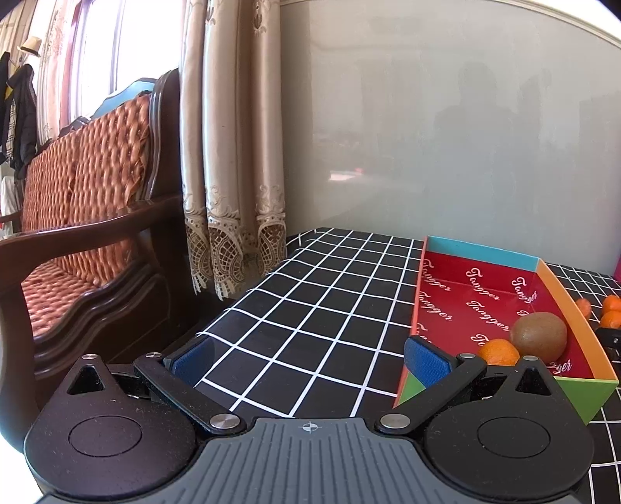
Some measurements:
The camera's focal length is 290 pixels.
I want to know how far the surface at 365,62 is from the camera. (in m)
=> 0.462 meters
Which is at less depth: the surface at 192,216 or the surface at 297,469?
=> the surface at 297,469
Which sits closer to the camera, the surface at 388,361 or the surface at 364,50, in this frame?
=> the surface at 388,361
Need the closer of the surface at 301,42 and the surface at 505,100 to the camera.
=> the surface at 505,100
